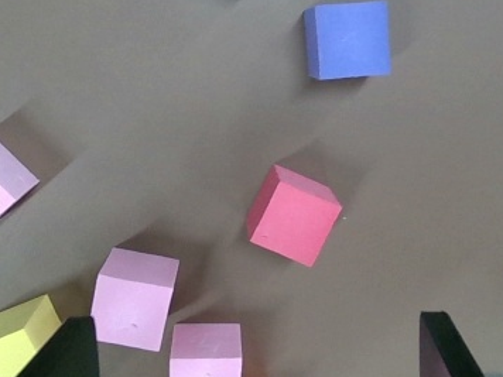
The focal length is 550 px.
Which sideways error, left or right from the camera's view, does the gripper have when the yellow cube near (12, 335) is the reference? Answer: right
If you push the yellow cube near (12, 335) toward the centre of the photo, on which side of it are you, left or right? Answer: left
